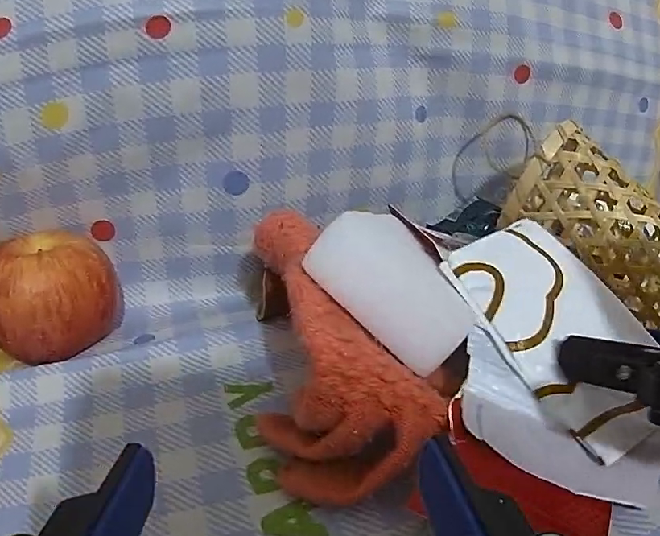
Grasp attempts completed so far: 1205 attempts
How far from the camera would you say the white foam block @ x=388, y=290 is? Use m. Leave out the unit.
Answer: 0.191
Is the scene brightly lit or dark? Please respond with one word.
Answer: Bright
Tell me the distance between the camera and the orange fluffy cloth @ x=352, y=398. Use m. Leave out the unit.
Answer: 0.160
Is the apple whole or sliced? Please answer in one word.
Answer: Whole
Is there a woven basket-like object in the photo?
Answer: Yes, a woven basket-like object is visible on the right side.
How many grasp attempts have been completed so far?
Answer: 1205 attempts
